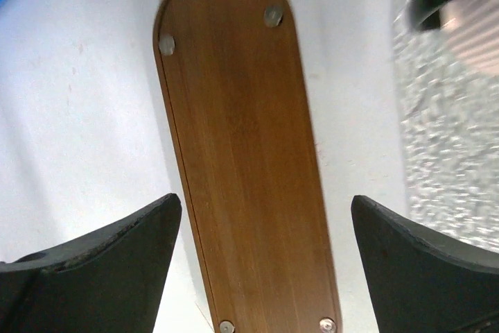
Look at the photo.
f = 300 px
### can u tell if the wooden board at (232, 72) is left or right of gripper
left

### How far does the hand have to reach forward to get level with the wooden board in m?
0.100

